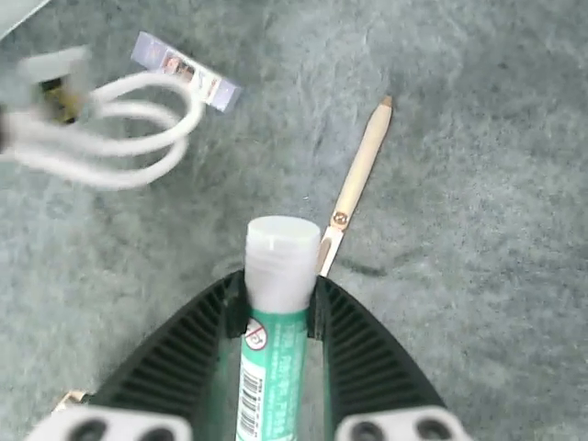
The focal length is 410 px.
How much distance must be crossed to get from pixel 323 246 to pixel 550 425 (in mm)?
177

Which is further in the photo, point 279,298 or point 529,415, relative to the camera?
point 529,415

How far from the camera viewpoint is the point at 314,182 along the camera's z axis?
246 mm

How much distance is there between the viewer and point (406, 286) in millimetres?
250

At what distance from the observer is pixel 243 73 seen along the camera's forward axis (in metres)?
0.239

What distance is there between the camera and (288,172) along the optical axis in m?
0.247

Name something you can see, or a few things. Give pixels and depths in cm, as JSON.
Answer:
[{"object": "green glue stick", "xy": [277, 275], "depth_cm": 11.6}, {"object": "wooden pencil", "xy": [360, 175], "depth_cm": 24.0}, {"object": "small wrapped eraser", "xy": [187, 75], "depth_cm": 22.9}]

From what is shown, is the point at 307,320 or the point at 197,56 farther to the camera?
the point at 197,56

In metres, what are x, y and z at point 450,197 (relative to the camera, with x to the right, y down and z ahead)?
(0.085, -0.013, 0.236)

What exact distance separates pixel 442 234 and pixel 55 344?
0.276 meters

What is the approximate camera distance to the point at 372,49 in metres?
0.227

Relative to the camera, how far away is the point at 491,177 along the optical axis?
23.1 centimetres

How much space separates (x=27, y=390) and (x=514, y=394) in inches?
13.44

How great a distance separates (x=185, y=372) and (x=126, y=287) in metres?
0.212

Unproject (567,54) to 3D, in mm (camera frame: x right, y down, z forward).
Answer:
(137, -86, 214)

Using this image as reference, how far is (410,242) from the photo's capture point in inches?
9.62

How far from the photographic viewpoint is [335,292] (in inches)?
4.78
